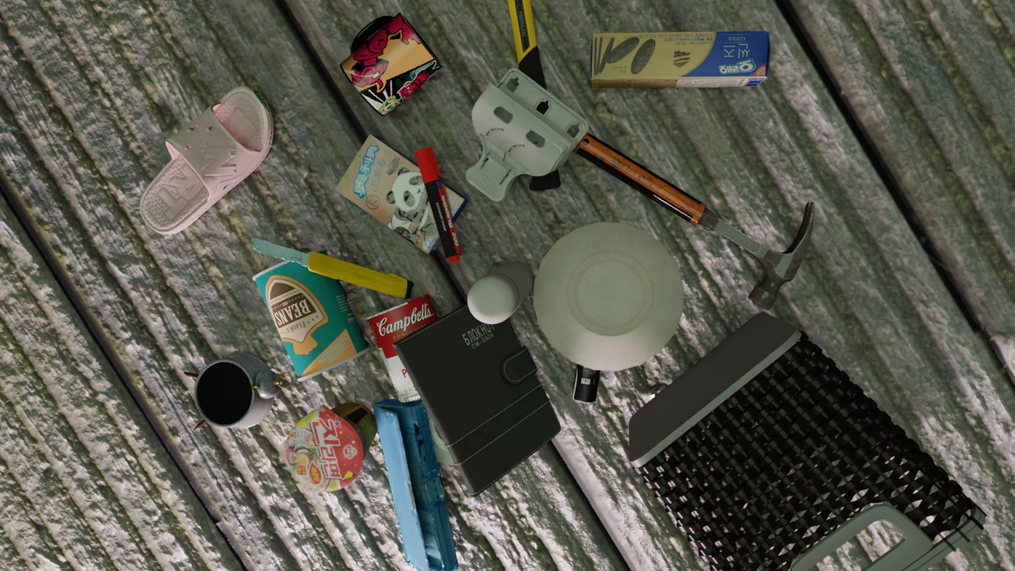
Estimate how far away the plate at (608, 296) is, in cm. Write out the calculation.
Edge pixels: (532, 297), (684, 297)
Actual span across the line of sight ≈ 18.9 cm
Span in pixels = 684 − 532 = 152 px
Focal length ≈ 730 px
Depth = focal length × actual span / span in pixels = 730 × 18.9 / 152 = 90.8 cm
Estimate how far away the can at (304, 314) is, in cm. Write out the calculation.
Edge pixels: (284, 261), (332, 368)
Actual span across the line of sight ≈ 15.2 cm
Span in pixels = √((332 − 284)² + (368 − 261)²) = 117 px
Depth = focal length × actual span / span in pixels = 730 × 15.2 / 117 = 94.8 cm
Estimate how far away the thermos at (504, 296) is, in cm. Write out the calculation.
Edge pixels: (474, 317), (527, 265)
Actual span across the line of sight ≈ 8.6 cm
Span in pixels = √((527 − 474)² + (317 − 265)²) = 74 px
Depth = focal length × actual span / span in pixels = 730 × 8.6 / 74 = 84.8 cm
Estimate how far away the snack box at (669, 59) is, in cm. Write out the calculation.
Edge pixels: (591, 60), (769, 58)
Actual span across the line of sight ≈ 21.4 cm
Span in pixels = √((769 − 591)² + (60 − 58)²) = 178 px
Depth = focal length × actual span / span in pixels = 730 × 21.4 / 178 = 87.8 cm
